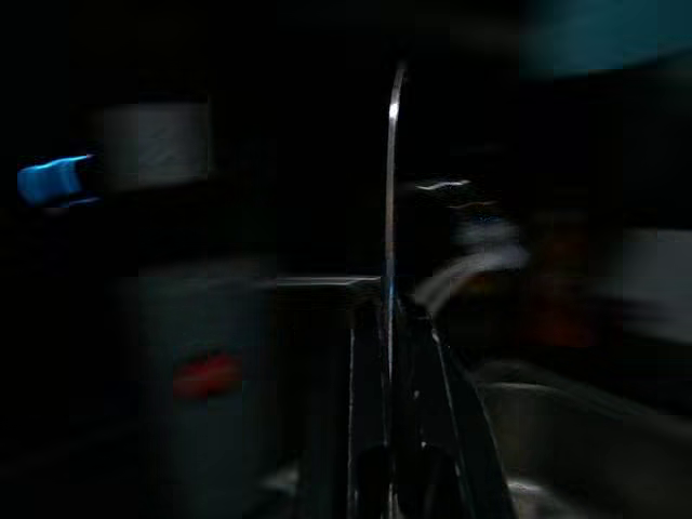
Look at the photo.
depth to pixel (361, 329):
8.7 cm
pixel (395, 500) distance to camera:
6.7 cm
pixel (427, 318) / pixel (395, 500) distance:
3.6 cm
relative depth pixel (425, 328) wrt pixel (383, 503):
2.4 cm
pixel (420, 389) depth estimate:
7.5 cm
